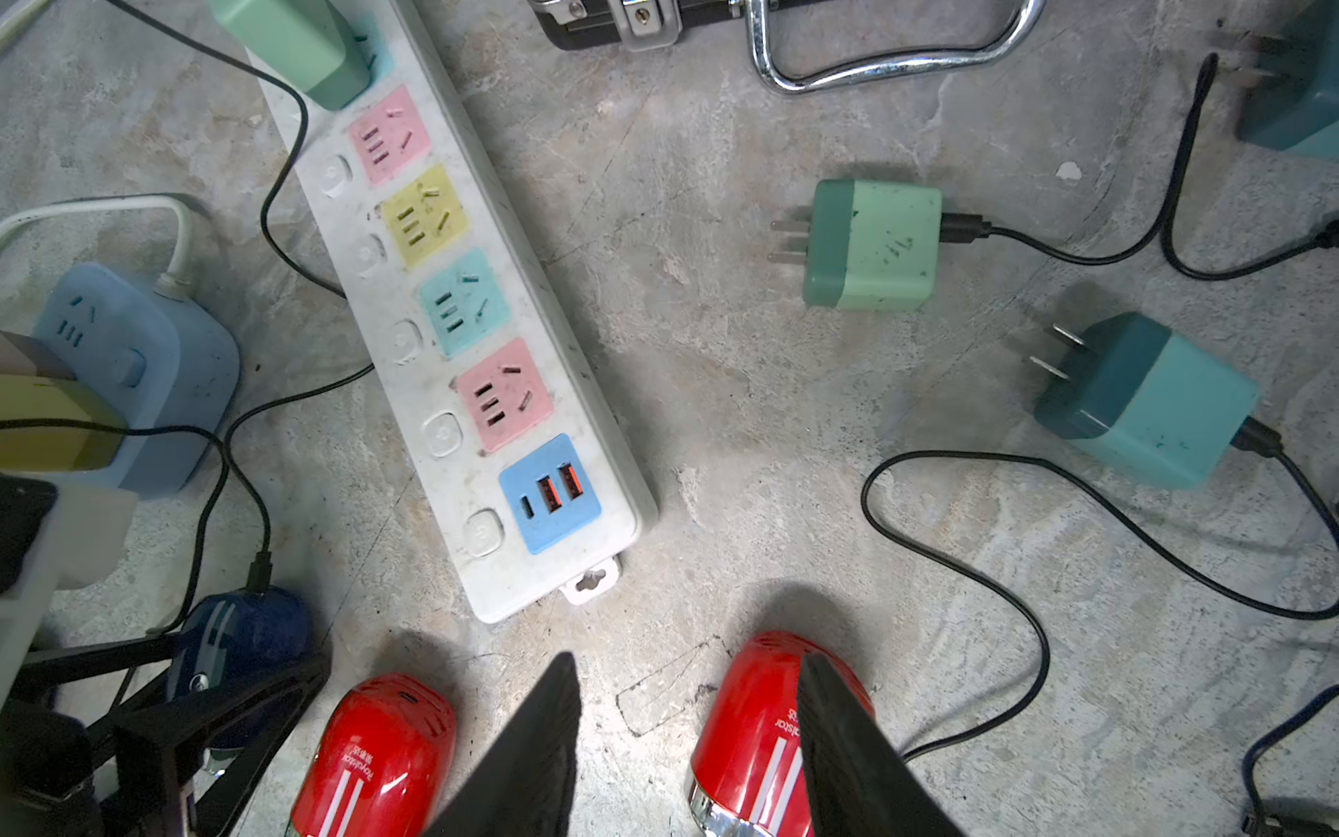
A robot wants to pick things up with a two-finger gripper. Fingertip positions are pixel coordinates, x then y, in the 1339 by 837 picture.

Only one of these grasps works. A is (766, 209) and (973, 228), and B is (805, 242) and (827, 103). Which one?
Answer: A

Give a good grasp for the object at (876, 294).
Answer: [[778, 253], [950, 264]]

